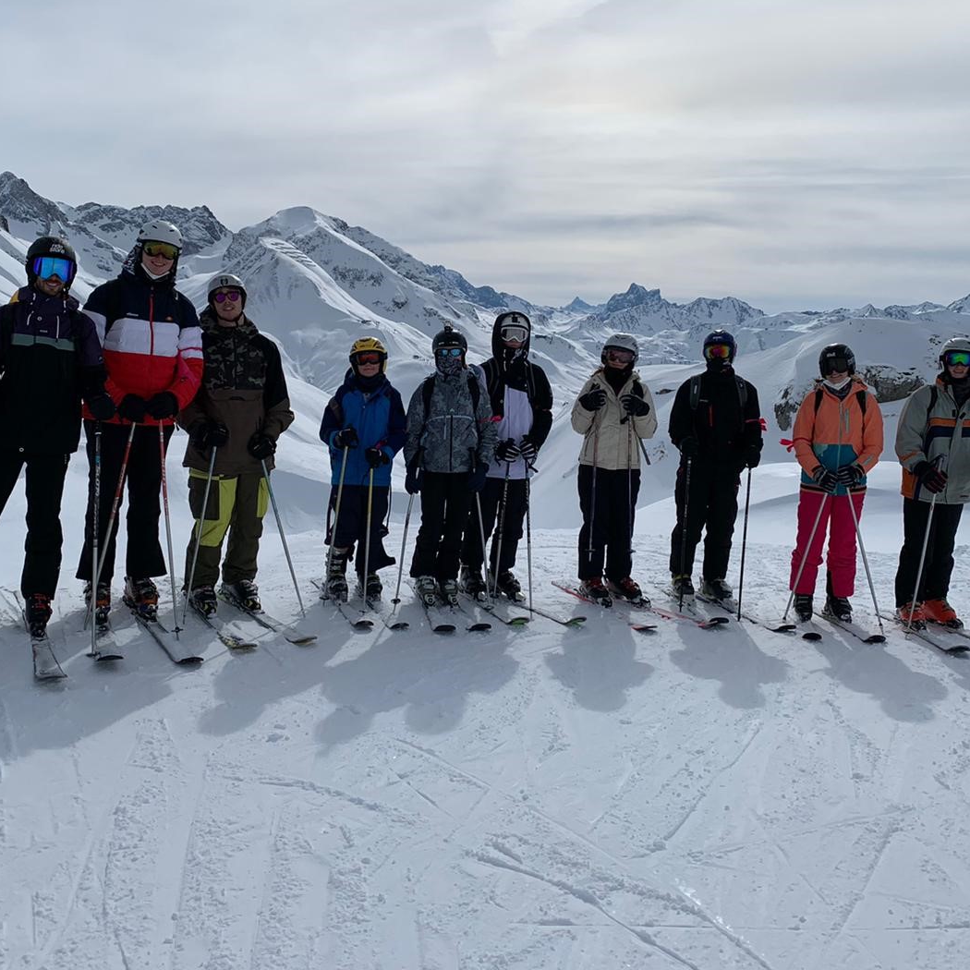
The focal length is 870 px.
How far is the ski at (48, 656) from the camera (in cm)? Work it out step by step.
Endpoints: (46, 635), (46, 682)
Actual size ≈ 27.8 cm
Size in pixels = 682 − 635 = 47 px
Distance from the camera = focal length × actual size / size in pixels = 870 × 27.8 / 47 = 514.6 cm
